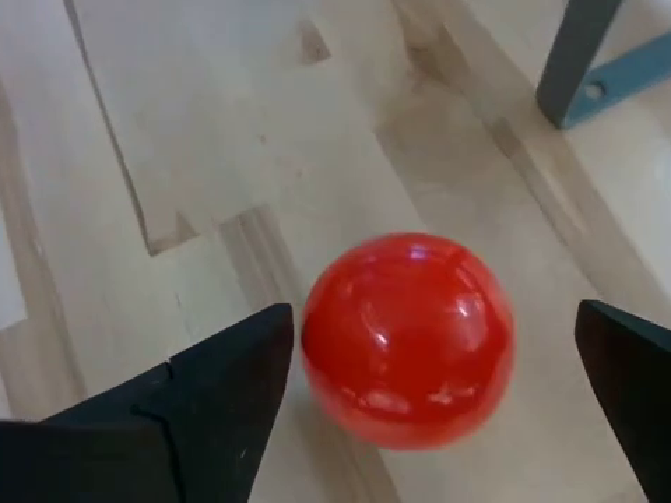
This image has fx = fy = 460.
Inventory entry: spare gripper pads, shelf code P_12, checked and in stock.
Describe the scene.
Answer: A shiny red ball sits on a light wooden surface with visible plank seams. Dark gripper fingers are on either side of it. A blue-grey piece that looks like a bracket or leg is at the upper right.
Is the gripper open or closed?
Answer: The gripper is open.
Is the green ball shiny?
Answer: It's shiny, but red, not green.
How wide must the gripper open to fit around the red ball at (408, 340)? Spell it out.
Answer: two inches
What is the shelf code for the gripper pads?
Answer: P_12
